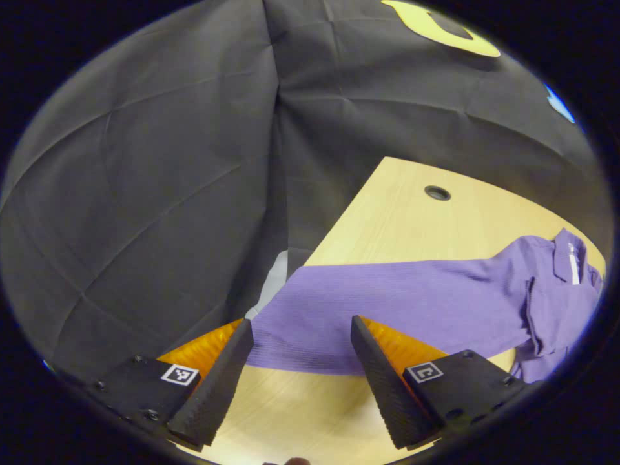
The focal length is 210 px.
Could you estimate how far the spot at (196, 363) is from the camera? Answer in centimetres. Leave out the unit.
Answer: 7.1
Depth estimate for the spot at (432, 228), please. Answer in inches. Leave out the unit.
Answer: 12.0
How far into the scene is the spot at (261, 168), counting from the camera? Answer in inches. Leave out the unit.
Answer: 29.4
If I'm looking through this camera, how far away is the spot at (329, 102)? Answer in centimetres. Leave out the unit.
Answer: 55.8
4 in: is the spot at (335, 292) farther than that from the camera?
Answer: yes
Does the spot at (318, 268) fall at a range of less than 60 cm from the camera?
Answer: yes
